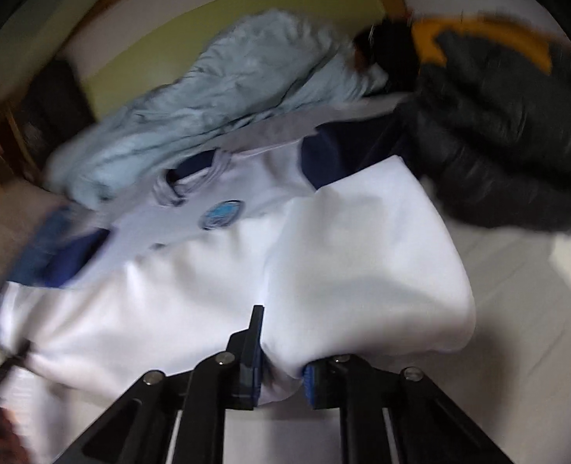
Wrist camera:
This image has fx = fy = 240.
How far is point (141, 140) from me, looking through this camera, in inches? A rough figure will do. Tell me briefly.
The distance from the camera to point (141, 140) is 22in.
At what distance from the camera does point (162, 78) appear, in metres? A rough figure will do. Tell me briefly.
From the lens, point (162, 78) is about 0.77m away.
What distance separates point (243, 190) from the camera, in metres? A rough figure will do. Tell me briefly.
Point (243, 190) has a depth from the camera of 0.33m.
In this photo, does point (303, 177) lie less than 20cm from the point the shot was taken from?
no
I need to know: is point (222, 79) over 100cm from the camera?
no
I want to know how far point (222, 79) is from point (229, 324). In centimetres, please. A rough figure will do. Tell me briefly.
The Euclidean distance from point (222, 79) to point (229, 324) measures 68cm.
